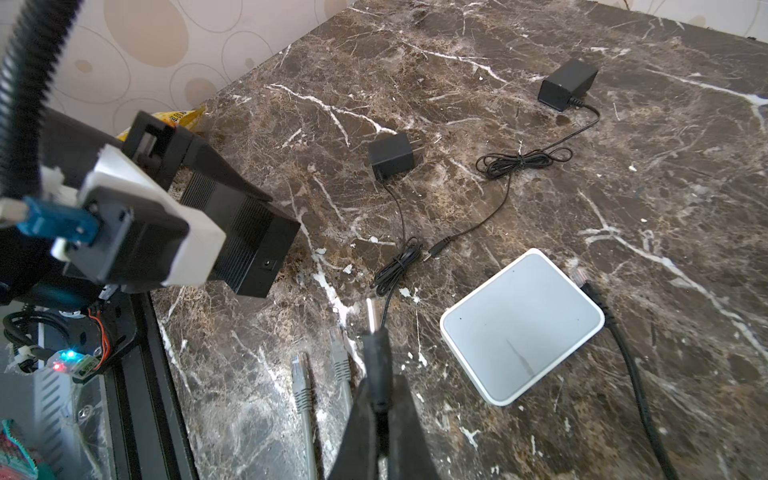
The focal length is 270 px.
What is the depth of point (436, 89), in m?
0.38
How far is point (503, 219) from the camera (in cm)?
26.6
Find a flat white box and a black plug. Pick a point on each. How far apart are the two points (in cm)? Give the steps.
Flat white box: pixel (523, 324), depth ≈ 19.9 cm
Black plug: pixel (376, 349), depth ≈ 7.4 cm
Offset in the image plane ≈ 11.0 cm
Depth offset = 19.9 − 7.4 = 12.5 cm
Distance = √(offset in the image plane² + depth offset²) = √(11.0² + 12.5²) = 16.7 cm
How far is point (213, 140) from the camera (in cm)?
42.3
